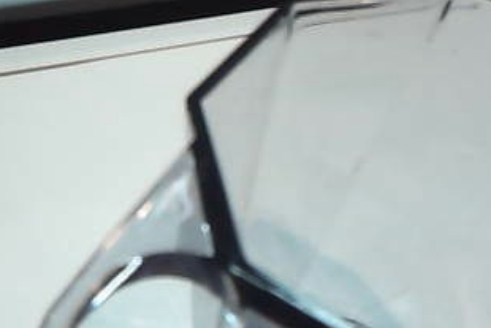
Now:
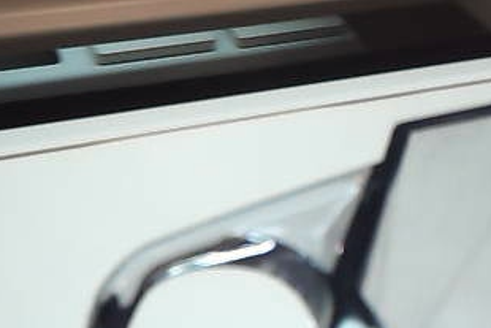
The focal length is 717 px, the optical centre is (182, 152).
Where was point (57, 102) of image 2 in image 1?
[60, 20]
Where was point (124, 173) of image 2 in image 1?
[121, 87]
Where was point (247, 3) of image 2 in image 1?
out of view
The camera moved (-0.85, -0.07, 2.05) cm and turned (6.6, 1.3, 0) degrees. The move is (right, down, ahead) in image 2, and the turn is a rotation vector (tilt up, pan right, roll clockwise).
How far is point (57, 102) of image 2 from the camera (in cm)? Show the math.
Match in image 1: (60, 20)
Lens distortion: small
With the camera's turn undone = (60, 20) rotated by (-6.6, -1.3, 0) degrees = (45, 104)
Parallax in x = 45 - 57 = -12 px
Pixels from centre = 45 - 182 = -137 px
Depth = (focal length · move right - pixels from centre · move ahead) / parallax = (717 · (-0.85) - (-137) · 2.05) / (-12) = (-609.45 - (-280.85)) / (-12) = -328.6 / (-12) = 27.4 cm
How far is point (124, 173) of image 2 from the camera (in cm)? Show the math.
Match in image 1: (121, 87)
Lens distortion: small
With the camera's turn undone = (121, 87) rotated by (-6.6, -1.3, 0) degrees = (105, 170)
Parallax in x = 105 - 124 = -19 px
Pixels from centre = 105 - 182 = -77 px
Depth = (focal length · move right - pixels from centre · move ahead) / parallax = (717 · (-0.85) - (-77) · 2.05) / (-19) = (-609.45 - (-157.85)) / (-19) = -451.6 / (-19) = 23.8 cm
